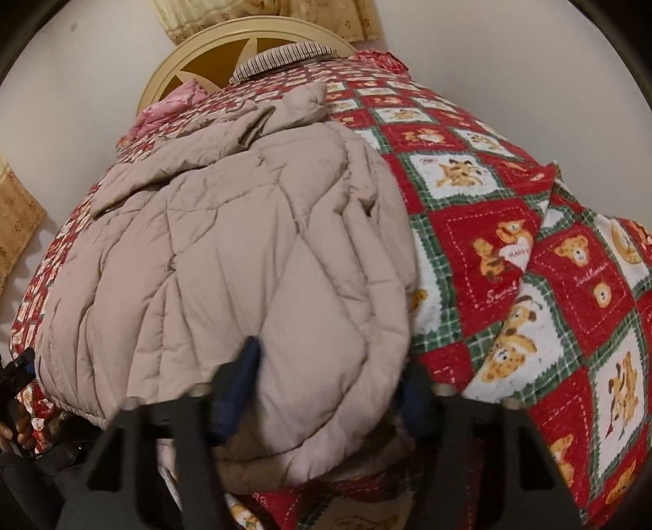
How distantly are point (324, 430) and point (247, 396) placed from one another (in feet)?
0.104

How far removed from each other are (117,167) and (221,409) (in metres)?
0.553

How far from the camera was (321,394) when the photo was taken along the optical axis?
0.083 m

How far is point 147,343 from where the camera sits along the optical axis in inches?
4.78

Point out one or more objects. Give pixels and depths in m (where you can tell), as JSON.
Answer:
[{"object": "pink cushion", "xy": [179, 98], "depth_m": 1.006}, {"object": "large beige quilted jacket", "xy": [227, 253], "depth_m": 0.139}, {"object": "rounded cream headboard", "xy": [227, 48]}, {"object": "striped pillow", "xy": [285, 57]}]

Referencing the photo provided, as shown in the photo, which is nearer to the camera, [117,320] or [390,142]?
[117,320]

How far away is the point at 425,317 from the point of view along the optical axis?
0.122 meters

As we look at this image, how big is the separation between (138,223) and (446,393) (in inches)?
11.10

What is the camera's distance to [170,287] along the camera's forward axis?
5.46 inches

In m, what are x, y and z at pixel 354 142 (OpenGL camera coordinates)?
(0.032, 0.114, -0.189)

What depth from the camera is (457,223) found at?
149mm

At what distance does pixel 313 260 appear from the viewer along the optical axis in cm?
11.5

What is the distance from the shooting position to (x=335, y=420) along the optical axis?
0.080m

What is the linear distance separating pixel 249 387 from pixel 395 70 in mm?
1625

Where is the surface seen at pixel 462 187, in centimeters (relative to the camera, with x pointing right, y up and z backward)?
(11.9, 7.3, -17.0)

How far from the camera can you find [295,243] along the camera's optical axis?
127mm

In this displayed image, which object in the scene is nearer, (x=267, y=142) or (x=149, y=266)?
(x=149, y=266)

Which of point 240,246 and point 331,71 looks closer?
point 240,246
